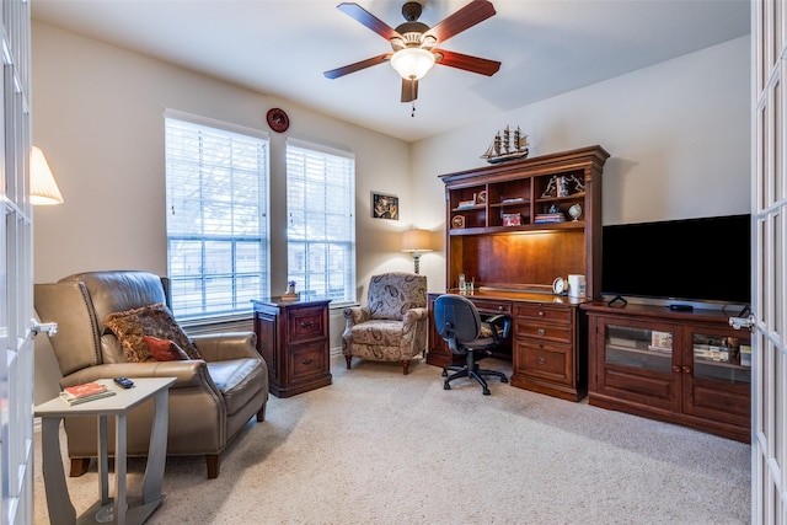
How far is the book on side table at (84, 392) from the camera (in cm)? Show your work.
Opposite edges: (63, 399), (111, 388)
True size ~ 21.1 cm
Apparent size = sqrt((111 - 63)**2 + (399 - 388)**2) = 49 px
Focal length ~ 370 px
Distance from the camera = focal length * true size / apparent size = 370 * 21.1 / 49 = 159.3 cm
